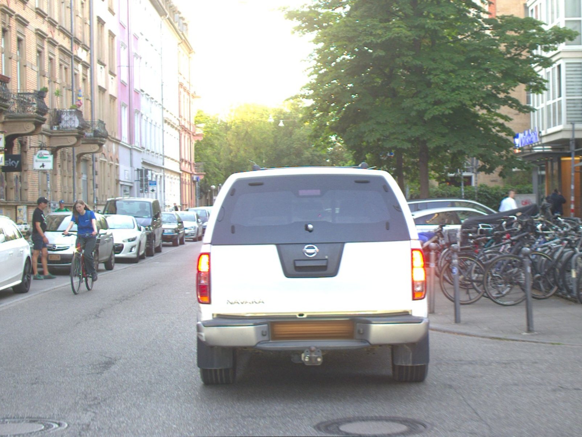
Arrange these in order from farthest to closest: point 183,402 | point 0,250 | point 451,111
1. point 451,111
2. point 0,250
3. point 183,402

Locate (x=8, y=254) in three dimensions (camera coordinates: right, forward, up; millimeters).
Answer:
(-4664, 20586, -585)

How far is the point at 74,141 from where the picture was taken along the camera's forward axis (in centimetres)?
4899

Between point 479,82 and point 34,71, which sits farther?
point 34,71

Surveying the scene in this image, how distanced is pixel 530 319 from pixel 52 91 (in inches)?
1125

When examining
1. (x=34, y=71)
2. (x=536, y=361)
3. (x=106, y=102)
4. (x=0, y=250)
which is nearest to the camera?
(x=536, y=361)

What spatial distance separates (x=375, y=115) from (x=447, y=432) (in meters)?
28.0

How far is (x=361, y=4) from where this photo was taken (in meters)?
36.8

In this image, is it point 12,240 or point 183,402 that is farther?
point 12,240

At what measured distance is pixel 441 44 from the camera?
121 ft

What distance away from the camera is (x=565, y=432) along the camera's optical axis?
8165mm

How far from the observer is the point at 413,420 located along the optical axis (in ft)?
28.5

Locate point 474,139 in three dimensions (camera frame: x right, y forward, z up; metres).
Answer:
(5.07, 34.46, 2.16)

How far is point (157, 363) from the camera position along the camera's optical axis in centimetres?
1221

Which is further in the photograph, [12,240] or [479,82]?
[479,82]

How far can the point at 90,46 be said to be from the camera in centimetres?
5570

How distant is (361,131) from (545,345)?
25.5 metres

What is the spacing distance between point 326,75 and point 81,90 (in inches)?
835

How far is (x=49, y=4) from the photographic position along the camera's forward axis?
157 feet

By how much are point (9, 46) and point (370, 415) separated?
1315 inches

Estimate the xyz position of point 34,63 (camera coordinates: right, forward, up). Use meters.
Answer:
(-9.18, 44.59, 5.51)

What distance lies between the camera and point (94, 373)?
1166 cm

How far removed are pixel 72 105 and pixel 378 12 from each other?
69.5ft
